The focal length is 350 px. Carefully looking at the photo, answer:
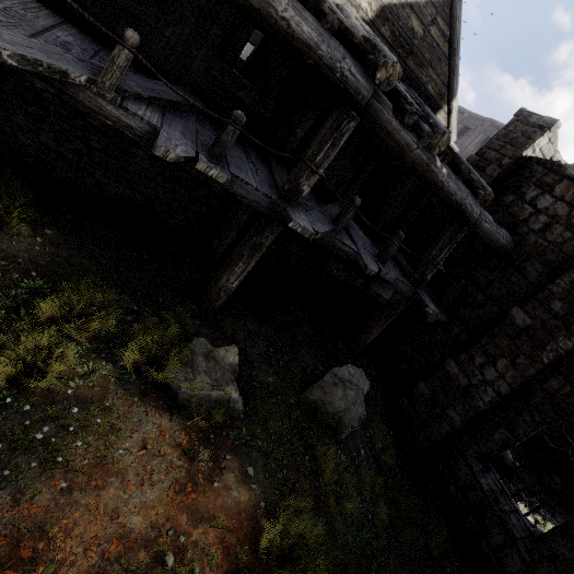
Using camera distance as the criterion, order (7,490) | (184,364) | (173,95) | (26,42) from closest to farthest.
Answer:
(7,490)
(26,42)
(184,364)
(173,95)

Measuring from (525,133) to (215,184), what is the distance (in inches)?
366

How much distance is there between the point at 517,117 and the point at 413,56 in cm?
468

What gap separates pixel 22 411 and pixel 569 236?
10.6 meters

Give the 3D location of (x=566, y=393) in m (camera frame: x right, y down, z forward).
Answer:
(5.80, 2.18, 7.02)

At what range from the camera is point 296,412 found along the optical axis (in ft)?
20.2

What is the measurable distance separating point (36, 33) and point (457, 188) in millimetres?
7214

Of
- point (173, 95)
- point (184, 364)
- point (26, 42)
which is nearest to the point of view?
point (26, 42)

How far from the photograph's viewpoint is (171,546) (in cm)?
361

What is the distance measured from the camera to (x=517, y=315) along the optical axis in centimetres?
788

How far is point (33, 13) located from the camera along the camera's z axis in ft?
15.4

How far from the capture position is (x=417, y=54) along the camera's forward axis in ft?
24.3

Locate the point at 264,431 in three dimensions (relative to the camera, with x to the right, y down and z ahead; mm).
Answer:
(-334, 2175, 5371)

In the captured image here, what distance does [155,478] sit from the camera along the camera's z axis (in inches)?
157

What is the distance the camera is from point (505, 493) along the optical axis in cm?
750

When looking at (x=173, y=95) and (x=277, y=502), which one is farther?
(x=173, y=95)

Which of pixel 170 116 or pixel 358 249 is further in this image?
pixel 358 249

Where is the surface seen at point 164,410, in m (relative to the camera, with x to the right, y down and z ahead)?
(-1.58, 1.60, 4.66)

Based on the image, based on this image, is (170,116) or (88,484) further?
(170,116)

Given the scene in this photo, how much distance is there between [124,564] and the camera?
3.23 metres

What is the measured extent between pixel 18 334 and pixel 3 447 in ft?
4.46

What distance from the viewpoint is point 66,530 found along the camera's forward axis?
10.7 ft

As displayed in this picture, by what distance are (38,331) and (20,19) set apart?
3764 mm
